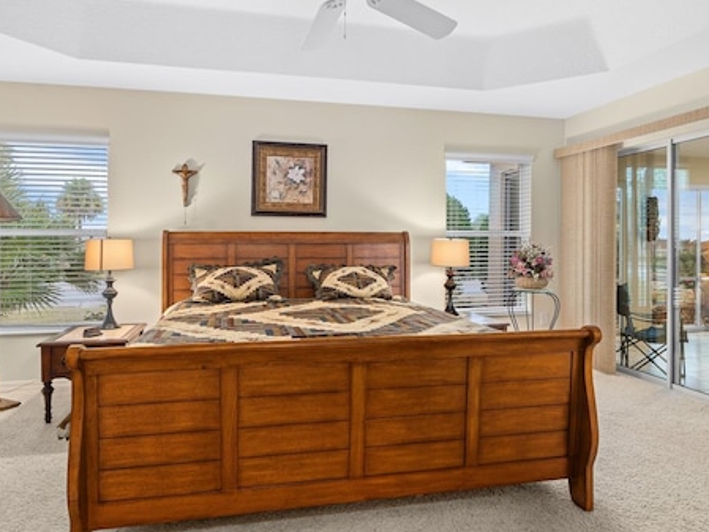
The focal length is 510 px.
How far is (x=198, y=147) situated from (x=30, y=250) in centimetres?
161

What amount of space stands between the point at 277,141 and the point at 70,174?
1749mm

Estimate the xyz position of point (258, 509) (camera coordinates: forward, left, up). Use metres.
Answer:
(2.07, 0.39, -0.99)

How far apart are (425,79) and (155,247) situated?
2.66m

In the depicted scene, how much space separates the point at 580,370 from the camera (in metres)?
2.38

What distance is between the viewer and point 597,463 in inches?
111

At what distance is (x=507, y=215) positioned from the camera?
17.3 feet

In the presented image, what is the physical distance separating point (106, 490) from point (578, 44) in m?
4.08

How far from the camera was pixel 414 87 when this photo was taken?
4220mm

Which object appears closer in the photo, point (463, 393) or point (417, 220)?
point (463, 393)

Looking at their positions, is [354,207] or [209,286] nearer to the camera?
[209,286]

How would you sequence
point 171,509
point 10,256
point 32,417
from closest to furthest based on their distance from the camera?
point 171,509, point 32,417, point 10,256

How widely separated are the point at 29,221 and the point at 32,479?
2.38 meters

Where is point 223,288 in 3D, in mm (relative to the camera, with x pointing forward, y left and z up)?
(3850, 997, -167)

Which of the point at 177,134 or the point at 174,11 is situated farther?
the point at 177,134

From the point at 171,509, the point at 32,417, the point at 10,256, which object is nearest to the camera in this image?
the point at 171,509

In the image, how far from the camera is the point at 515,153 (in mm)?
5165

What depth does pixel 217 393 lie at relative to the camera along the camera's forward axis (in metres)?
2.03

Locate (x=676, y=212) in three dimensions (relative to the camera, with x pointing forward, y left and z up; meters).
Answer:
(4.24, -2.65, 0.44)

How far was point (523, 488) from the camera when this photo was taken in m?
2.54

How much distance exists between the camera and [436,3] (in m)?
3.30

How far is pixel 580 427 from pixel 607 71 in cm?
282

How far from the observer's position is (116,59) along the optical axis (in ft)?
11.7
